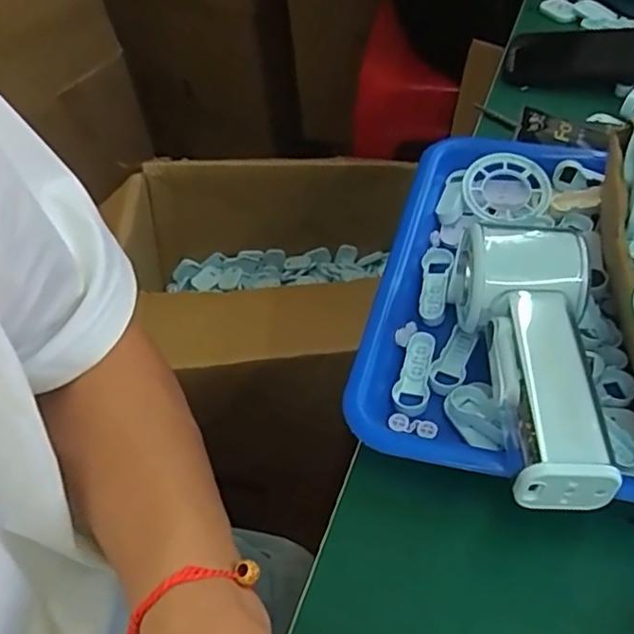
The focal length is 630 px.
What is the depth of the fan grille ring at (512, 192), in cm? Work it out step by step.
Edges: (461, 188), (552, 188)
Actual size ≈ 6.1 cm
Apparent size = 552 − 461 = 91 px
Distance = focal length × actual size ÷ apparent size = 630 × 6.1 ÷ 91 = 42.2 cm
